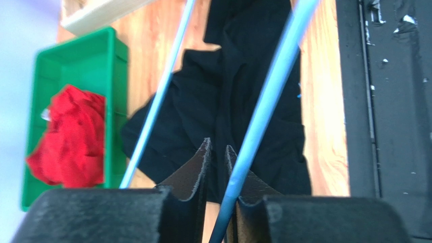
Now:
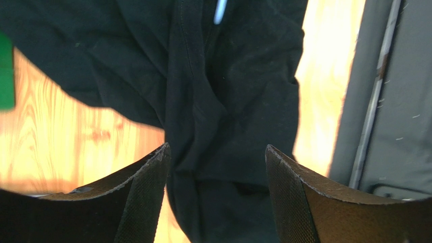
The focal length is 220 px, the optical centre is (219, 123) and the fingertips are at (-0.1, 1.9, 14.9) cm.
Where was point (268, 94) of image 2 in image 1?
[284, 172]
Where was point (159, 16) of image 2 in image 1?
[208, 133]
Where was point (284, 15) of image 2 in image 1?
[285, 119]
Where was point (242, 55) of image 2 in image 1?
[262, 148]
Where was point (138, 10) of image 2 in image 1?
[197, 133]
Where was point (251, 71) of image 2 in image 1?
[271, 157]
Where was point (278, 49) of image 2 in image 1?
[286, 141]
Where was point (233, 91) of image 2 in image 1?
[260, 173]
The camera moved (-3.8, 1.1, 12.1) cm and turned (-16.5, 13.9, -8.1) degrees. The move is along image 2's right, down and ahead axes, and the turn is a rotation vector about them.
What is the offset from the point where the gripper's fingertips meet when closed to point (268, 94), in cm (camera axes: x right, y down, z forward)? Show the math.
In image 1: (284, 172)
Lens distortion: small
Without the rotation = (284, 172) rotated by (16.5, -13.9, 8.1) degrees = (225, 112)
Shift in x = 225 - 268 = -43 px
Pixels from centre = 225 - 219 = 6 px
Depth = (focal length * move right - pixels from centre * move ahead) / shift = (220 * (-3.8) - 6 * 12.1) / (-43) = (-836 - 72.6) / (-43) = -908.6 / (-43) = 21.1 cm
Right of the camera = (x - centre x) * depth / focal length = (268 - 219) * 21.1 / 220 = 4.7 cm
Down from the camera = (y - centre y) * depth / focal length = (94 - 123) * 21.1 / 220 = -2.8 cm
Offset = (right, down, depth) - fingertips = (4.7, -2.8, 21.1) - (-0.1, 1.9, 14.9) = (4.8, -4.7, 6.2) cm
Between the fingers? no
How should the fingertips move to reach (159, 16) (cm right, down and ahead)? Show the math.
In image 1: (208, 133)
Lens distortion: small
Without the rotation = (208, 133) rotated by (16.5, -13.9, 8.1) degrees = (155, 62)
Shift in y = 62 - 16 = 46 px
Pixels from centre = 62 - 123 = -61 px
Depth = (focal length * move down - pixels from centre * move ahead) / shift = (220 * 1.1 - (-61) * 12.1) / 46 = (242 - (-738.1)) / 46 = 980.1 / 46 = 21.3 cm
Right of the camera = (x - centre x) * depth / focal length = (159 - 219) * 21.3 / 220 = -5.8 cm
Down from the camera = (y - centre y) * depth / focal length = (16 - 123) * 21.3 / 220 = -10.4 cm
Offset = (right, down, depth) - fingertips = (-5.8, -10.4, 21.3) - (-0.1, 1.9, 14.9) = (-5.7, -12.3, 6.4) cm
Between the fingers? no
